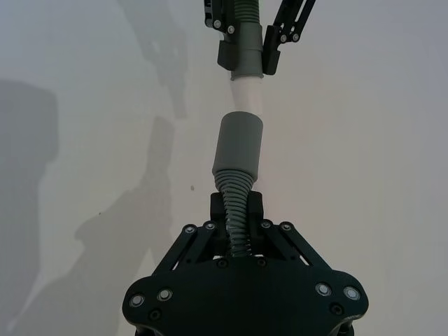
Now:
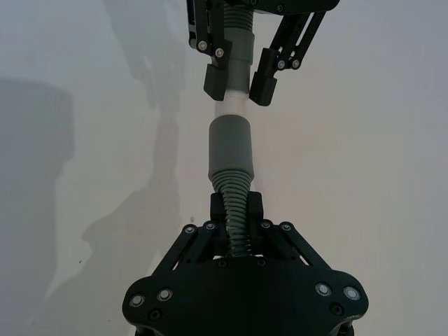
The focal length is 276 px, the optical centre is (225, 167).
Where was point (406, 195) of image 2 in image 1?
[386, 169]
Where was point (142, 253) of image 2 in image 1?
[151, 214]
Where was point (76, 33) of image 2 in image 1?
[87, 19]
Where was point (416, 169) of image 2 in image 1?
[395, 144]
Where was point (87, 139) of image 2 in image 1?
[101, 113]
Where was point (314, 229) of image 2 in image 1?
[304, 204]
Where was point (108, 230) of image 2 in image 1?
[122, 193]
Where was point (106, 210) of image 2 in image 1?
[119, 175]
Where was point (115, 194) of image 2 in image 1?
[127, 162]
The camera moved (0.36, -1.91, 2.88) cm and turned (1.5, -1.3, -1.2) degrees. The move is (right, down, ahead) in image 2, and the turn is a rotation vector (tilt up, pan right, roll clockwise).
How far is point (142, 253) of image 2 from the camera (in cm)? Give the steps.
In image 1: (151, 214)
Lens distortion: small
With the camera's turn undone = (151, 214) rotated by (-1.5, 1.3, 1.2) degrees = (156, 220)
Shift in y = 220 − 253 = -33 px
Pixels from centre = 220 − 167 = 53 px
Depth = (focal length × move down − pixels from centre × move ahead) / shift = (276 × (-1.91) − 53 × 2.88) / (-33) = (-527.16 − 152.64) / (-33) = -679.8 / (-33) = 20.6 cm
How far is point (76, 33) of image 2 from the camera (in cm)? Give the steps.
In image 1: (87, 19)
Lens distortion: small
With the camera's turn undone = (87, 19) rotated by (-1.5, 1.3, 1.2) degrees = (100, 27)
Shift in x = 100 − 76 = 24 px
Pixels from centre = 100 − 225 = -125 px
Depth = (focal length × move right − pixels from centre × move ahead) / shift = (276 × 0.36 − (-125) × 2.88) / 24 = (99.36 − (-360)) / 24 = 459.36 / 24 = 19.1 cm
